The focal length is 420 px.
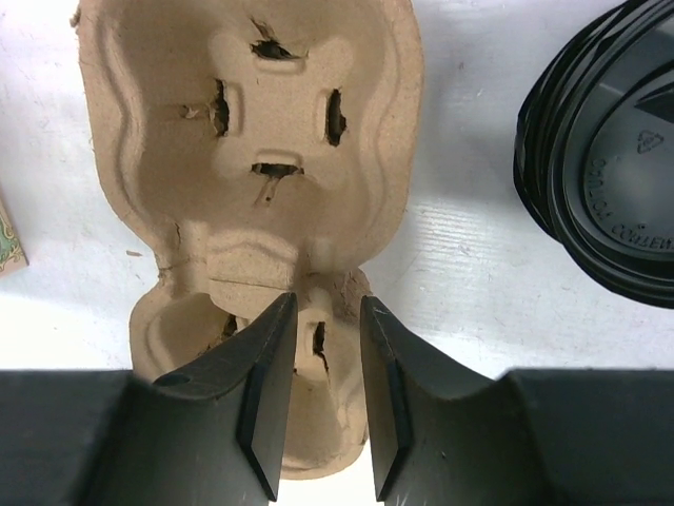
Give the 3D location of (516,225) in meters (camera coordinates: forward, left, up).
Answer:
(0.192, -0.085, 0.012)

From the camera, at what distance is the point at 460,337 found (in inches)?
8.86

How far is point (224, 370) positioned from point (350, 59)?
0.368 feet

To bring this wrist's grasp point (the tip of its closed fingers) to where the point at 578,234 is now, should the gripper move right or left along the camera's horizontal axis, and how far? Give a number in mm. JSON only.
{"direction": "right", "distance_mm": 80}

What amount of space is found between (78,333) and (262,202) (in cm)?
25.4

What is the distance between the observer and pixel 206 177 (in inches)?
6.56

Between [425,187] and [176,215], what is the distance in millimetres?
113

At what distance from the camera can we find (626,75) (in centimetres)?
11.4

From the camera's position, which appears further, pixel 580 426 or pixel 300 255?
pixel 300 255

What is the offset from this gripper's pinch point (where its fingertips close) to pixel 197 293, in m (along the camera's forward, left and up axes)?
(0.016, 0.052, 0.002)

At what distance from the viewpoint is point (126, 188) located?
0.462 ft

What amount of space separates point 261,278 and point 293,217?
0.99 inches

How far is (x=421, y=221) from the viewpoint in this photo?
20.5 centimetres

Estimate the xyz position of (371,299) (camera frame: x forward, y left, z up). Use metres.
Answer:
(0.136, -0.012, -0.016)

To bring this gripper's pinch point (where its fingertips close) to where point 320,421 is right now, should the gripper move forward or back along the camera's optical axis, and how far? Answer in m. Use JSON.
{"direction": "forward", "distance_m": 0.034}

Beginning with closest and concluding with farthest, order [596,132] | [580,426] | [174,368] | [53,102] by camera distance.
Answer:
1. [580,426]
2. [596,132]
3. [174,368]
4. [53,102]

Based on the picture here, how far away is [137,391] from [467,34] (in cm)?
18.0

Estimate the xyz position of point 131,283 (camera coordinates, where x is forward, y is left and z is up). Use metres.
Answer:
(0.283, 0.140, -0.022)

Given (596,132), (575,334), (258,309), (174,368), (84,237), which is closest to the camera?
(596,132)

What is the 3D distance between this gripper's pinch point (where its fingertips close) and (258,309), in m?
0.025

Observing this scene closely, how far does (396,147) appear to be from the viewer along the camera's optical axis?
12.5cm

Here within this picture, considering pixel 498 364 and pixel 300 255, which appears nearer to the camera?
pixel 300 255

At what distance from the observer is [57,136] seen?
251 millimetres

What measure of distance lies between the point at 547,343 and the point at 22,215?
0.345 meters

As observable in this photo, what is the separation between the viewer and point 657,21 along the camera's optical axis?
10.1 cm

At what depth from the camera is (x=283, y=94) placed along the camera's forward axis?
0.537 ft

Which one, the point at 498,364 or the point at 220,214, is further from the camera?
the point at 498,364
